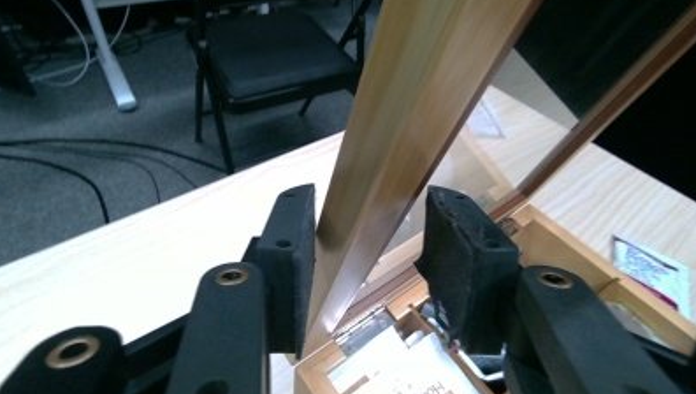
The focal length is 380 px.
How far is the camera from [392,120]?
71 millimetres

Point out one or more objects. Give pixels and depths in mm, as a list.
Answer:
- rail (406, 138): 74 mm

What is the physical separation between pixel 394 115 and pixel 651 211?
1.623 feet

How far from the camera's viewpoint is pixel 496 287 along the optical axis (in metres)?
0.075

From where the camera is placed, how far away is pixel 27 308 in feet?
0.931

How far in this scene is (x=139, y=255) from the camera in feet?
1.069

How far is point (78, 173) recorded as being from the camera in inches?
47.94

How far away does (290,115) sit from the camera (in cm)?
156.9

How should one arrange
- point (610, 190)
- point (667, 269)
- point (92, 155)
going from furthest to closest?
point (92, 155), point (610, 190), point (667, 269)

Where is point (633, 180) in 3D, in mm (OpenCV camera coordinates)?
(349, -21, 471)

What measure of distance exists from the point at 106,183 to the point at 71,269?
1.053m

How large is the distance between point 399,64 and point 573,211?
17.01 inches

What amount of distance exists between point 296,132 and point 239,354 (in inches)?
58.31

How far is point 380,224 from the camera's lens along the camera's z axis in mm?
101

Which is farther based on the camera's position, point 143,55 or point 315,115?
point 143,55

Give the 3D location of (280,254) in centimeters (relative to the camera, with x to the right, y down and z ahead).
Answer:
(-1.3, 1.1, 7.4)

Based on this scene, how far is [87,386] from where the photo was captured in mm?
48

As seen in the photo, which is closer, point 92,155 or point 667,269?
point 667,269
